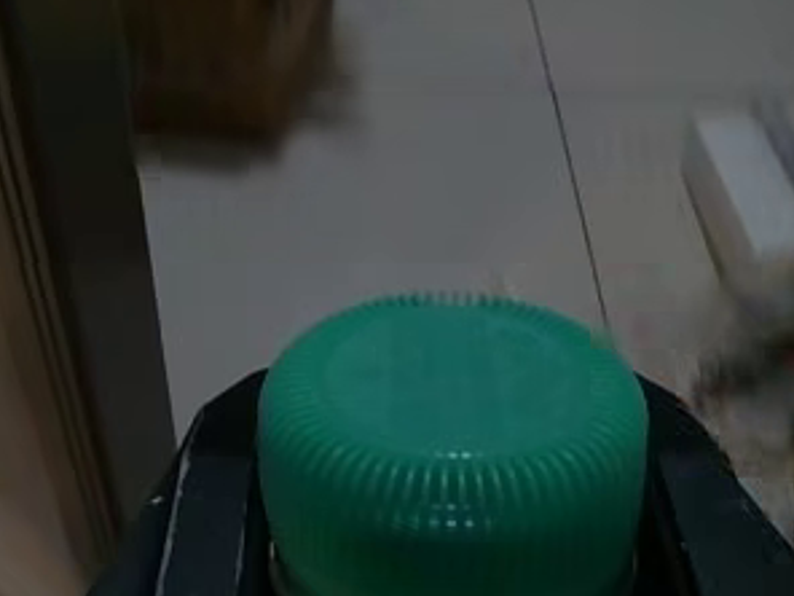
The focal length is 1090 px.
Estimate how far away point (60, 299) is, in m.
0.438
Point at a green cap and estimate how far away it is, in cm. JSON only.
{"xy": [454, 441], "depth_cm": 6.7}
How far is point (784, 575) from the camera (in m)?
0.070
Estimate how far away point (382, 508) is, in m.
0.066
